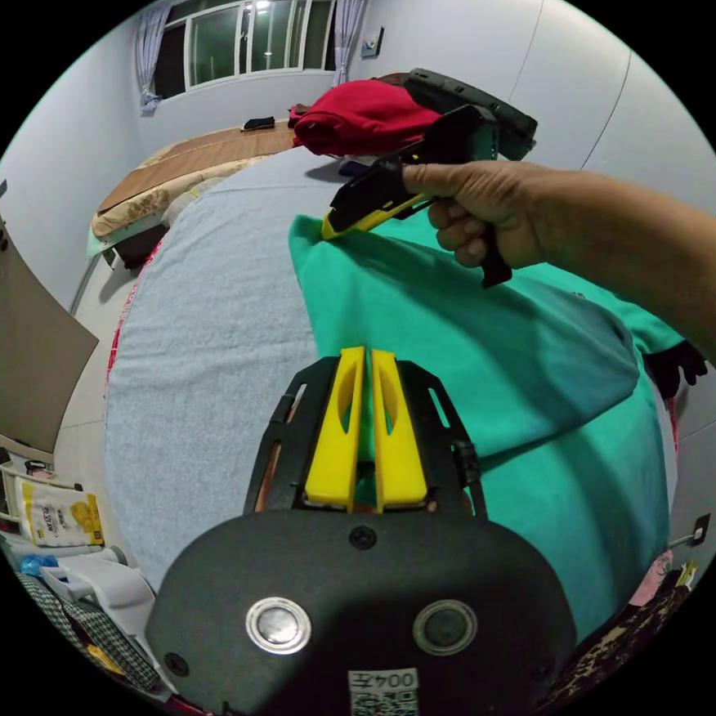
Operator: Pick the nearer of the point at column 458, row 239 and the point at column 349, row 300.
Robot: The point at column 458, row 239.
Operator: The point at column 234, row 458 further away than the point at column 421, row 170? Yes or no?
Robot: yes
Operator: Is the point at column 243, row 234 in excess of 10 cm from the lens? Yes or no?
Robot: yes
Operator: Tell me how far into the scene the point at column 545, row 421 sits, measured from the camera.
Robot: 18.3 cm, roughly.
